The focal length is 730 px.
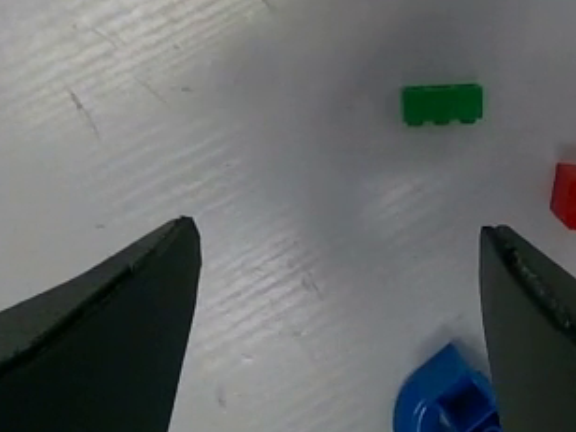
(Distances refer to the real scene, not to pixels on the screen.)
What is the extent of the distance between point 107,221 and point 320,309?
2.84 inches

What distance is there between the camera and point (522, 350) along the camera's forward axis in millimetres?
112

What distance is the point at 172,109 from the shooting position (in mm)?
221

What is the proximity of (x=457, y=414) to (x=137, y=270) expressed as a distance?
0.490 feet

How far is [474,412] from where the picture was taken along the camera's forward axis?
23.0cm

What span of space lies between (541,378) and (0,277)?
187 millimetres

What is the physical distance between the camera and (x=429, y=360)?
243mm

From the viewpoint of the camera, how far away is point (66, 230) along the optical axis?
0.771 ft

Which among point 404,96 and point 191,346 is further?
point 191,346

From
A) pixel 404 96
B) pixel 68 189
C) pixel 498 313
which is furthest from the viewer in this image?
pixel 68 189

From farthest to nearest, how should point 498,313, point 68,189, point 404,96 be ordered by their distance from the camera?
point 68,189, point 404,96, point 498,313

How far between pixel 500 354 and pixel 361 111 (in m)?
0.11

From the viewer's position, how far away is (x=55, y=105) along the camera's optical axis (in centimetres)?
22.2

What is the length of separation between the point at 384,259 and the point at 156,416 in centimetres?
11.8

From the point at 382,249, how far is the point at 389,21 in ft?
0.23

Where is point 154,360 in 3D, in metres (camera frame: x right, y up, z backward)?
(-0.022, -0.024, -0.128)

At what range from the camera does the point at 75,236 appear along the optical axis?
0.772ft

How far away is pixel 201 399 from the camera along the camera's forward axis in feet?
0.83

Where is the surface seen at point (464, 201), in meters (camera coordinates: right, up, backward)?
(0.056, 0.005, -0.226)

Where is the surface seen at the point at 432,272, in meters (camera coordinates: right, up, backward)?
(0.047, -0.018, -0.234)

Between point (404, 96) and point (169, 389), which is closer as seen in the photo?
point (169, 389)

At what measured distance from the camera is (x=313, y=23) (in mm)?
211
